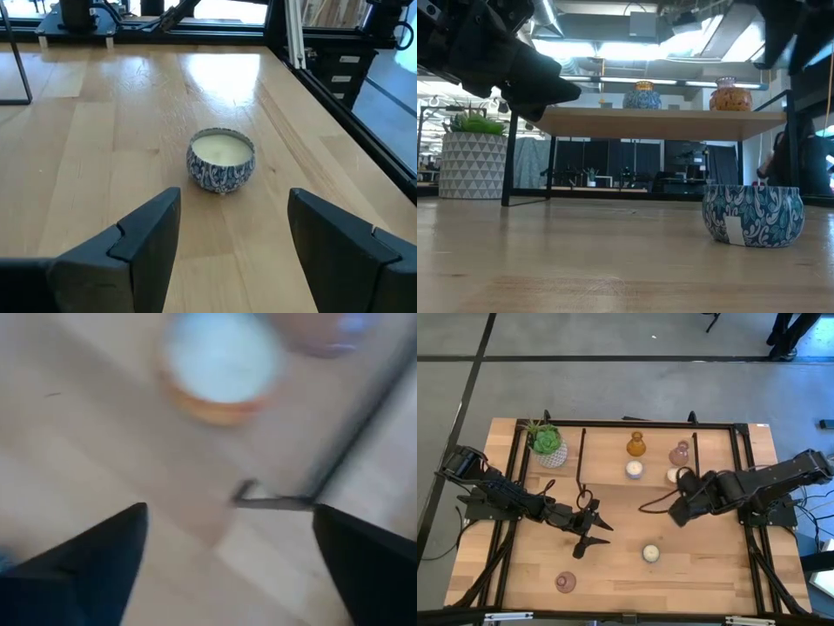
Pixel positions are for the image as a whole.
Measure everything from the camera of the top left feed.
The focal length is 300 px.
In the pointing direction, the distance still to close between the jaws and the blue-patterned tin candle holder at pixel x=221, y=160 is 5.9 in.
